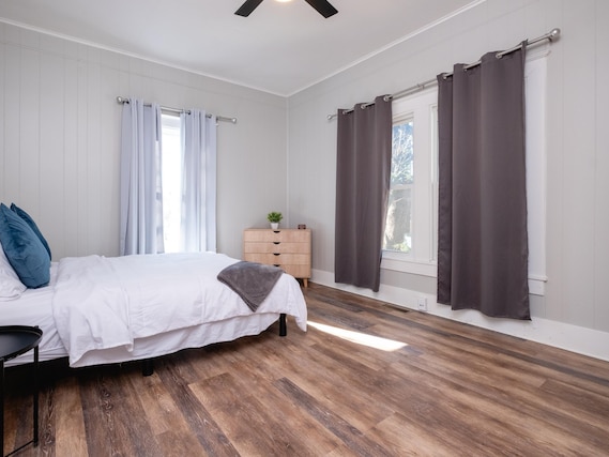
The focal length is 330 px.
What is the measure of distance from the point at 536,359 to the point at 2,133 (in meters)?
4.81

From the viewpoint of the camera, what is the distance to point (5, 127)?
10.0ft

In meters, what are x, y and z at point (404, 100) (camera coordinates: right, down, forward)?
(1.04, -1.34, 3.44)

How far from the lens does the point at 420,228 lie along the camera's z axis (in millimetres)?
3348

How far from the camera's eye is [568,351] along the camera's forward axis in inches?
92.3

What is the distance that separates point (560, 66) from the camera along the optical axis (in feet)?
7.87

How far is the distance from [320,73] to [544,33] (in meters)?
2.44

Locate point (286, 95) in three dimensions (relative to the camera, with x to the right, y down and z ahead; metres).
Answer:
(-0.28, -2.01, 4.98)

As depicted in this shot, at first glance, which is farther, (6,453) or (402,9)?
(402,9)

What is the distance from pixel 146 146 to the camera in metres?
3.70

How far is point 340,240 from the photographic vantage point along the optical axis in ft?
13.4

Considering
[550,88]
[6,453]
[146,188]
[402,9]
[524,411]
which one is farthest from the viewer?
[146,188]

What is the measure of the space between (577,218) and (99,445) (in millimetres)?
3104

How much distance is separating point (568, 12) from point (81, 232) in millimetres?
4654

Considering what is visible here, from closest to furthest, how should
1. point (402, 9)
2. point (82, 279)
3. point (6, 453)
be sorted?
1. point (6, 453)
2. point (82, 279)
3. point (402, 9)

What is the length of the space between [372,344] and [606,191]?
1886 mm

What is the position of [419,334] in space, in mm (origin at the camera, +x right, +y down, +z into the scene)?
(929, 860, 2678)

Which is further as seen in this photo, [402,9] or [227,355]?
[402,9]

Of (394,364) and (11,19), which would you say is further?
(11,19)

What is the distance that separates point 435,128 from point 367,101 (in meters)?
0.96

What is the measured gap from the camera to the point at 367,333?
2.70 m

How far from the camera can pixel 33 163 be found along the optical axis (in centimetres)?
319

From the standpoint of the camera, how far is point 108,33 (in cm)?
326
